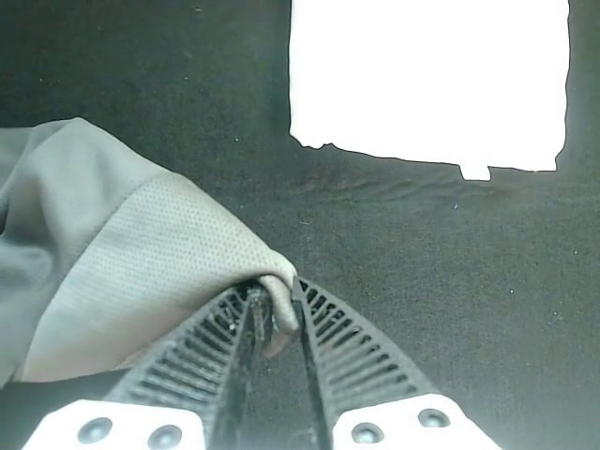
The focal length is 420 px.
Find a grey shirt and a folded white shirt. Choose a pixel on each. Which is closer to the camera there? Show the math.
Grey shirt: pixel (123, 254), depth: about 13.4 cm
Folded white shirt: pixel (427, 79), depth: about 26.5 cm
Depths: 13.4 < 26.5
Answer: grey shirt
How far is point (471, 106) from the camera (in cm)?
26.7
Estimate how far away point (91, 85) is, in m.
0.240
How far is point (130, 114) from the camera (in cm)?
24.1
